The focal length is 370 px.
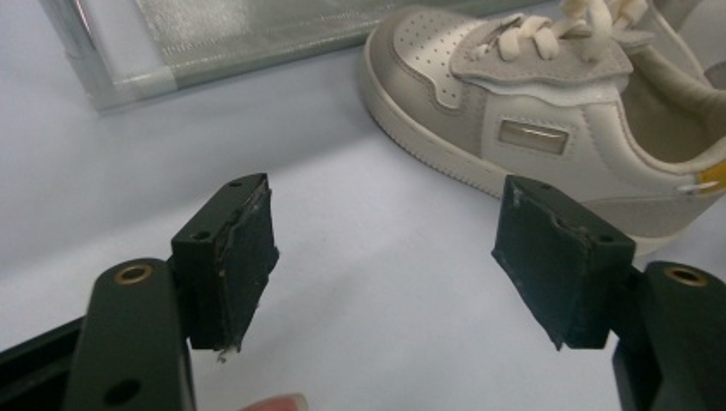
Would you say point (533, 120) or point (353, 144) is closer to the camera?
point (533, 120)

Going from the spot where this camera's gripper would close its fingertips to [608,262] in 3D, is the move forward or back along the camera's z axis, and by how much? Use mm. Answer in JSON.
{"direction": "back", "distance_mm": 41}

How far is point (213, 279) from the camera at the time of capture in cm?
7.2

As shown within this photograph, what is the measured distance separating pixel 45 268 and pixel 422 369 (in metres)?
0.137

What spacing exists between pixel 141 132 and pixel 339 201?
0.304ft

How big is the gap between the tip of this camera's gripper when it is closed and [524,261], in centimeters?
3.8

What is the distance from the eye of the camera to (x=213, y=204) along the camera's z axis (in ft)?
0.279

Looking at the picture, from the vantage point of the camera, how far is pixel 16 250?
5.12 inches

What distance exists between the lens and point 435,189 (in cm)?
17.4

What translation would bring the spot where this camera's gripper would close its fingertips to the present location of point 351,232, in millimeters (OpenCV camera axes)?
(-15, 9, 44)

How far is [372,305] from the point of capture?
5.55 inches

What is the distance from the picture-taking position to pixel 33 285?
125mm

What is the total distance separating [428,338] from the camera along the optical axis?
0.138 metres

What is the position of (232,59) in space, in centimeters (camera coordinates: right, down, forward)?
(-6.6, -7.4, 18.6)

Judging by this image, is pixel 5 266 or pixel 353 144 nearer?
pixel 5 266

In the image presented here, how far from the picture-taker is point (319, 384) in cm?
12.4

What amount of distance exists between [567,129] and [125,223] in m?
0.170

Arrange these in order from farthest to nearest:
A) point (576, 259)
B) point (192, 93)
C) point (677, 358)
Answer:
point (192, 93) → point (576, 259) → point (677, 358)

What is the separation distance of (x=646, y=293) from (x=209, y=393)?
121 millimetres

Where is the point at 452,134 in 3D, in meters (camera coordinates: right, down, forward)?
(0.039, -0.031, 0.162)

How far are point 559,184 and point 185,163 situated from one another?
152 mm

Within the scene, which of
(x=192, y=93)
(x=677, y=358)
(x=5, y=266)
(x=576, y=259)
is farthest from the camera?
(x=192, y=93)

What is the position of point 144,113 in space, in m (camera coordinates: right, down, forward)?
(-0.100, -0.042, 0.168)

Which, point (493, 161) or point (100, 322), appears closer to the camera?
point (100, 322)

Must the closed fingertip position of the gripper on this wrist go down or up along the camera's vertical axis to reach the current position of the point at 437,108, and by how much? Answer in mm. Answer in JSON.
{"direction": "up", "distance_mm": 44}

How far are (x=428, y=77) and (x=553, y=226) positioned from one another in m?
0.100

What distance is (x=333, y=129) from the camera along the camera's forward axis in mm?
182
